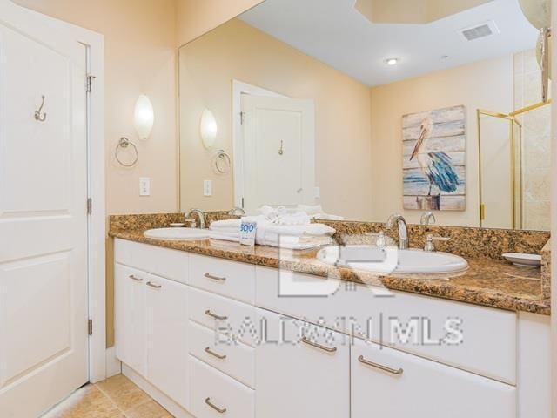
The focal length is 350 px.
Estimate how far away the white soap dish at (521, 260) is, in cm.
103.2
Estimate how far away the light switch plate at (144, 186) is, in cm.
224.6
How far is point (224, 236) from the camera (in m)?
1.633
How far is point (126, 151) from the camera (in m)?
2.137
